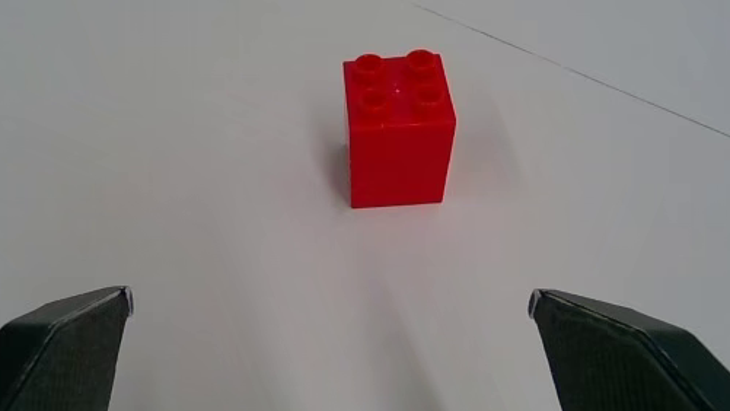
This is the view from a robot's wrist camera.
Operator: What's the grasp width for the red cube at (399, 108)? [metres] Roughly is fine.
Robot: 0.03
